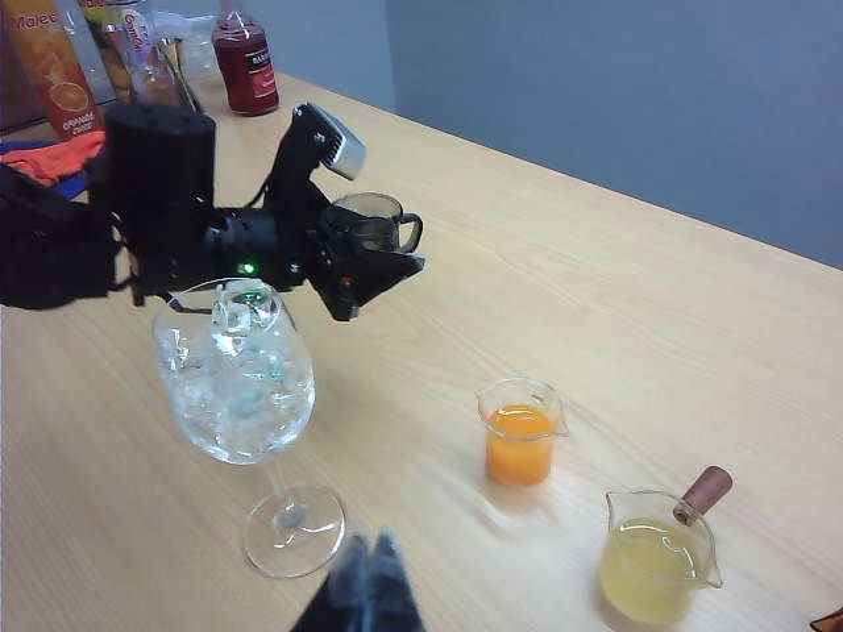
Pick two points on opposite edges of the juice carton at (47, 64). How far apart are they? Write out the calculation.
Actual size ≈ 7.7 cm
Edge pixels: (26, 74), (75, 53)
Size in pixels = √((75 - 26)² + (74 - 53)²) = 53 px
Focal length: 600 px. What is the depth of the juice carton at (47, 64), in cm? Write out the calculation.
Distance = focal length × actual size / size in pixels = 600 × 7.7 / 53 = 87.2 cm
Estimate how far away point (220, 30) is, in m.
1.01
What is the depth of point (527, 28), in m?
1.89
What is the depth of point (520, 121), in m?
2.10
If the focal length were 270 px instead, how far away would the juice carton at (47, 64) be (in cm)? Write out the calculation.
Distance = focal length × actual size / size in pixels = 270 × 7.7 / 53 = 39.2 cm
